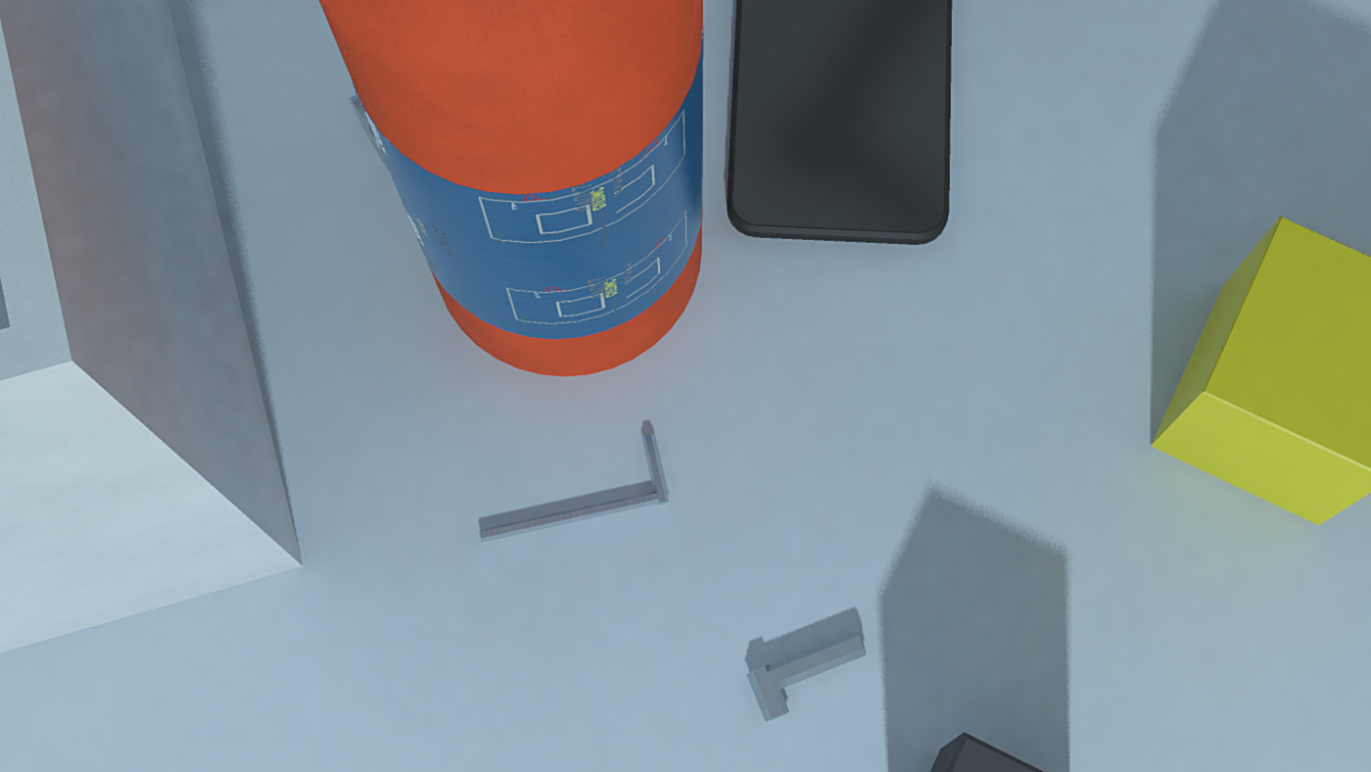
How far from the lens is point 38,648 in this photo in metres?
0.569

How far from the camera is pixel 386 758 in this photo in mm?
559

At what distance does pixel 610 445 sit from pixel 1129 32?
22.5 centimetres

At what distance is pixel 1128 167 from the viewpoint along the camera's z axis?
0.610 m

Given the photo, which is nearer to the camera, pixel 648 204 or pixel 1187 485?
pixel 648 204

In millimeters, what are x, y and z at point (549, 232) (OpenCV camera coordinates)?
(-34, -39, 469)

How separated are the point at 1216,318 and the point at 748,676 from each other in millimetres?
182

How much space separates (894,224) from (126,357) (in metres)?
0.270

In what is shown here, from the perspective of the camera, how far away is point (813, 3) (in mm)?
619

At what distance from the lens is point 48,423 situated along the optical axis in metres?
0.393

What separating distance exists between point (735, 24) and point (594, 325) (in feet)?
0.437

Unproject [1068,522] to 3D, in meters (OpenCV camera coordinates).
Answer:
(0.120, 0.043, 0.578)

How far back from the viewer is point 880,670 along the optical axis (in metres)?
0.565

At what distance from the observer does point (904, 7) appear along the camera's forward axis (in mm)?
618

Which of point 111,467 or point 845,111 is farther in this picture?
point 845,111

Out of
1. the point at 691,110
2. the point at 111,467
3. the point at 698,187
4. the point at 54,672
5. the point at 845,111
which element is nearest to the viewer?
the point at 111,467

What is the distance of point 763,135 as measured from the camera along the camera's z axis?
1.987ft
